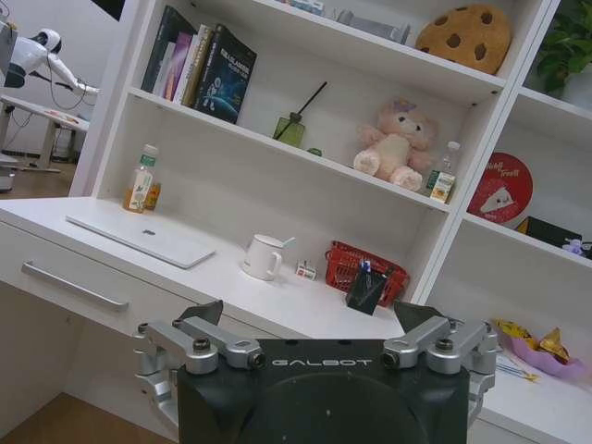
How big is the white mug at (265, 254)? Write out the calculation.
True span ≈ 10.4 cm
Edges: (256, 277), (272, 238)
Span in pixels = √((272 − 256)² + (277 − 238)²) = 42 px
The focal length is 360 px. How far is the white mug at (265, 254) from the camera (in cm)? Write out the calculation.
Distance = focal length × true span / span in pixels = 360 × 10.4 / 42 = 89.1 cm
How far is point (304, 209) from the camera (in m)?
1.210
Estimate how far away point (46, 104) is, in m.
4.252
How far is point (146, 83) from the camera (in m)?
1.049
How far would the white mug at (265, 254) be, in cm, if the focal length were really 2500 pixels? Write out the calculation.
Distance = focal length × true span / span in pixels = 2500 × 10.4 / 42 = 619.0 cm
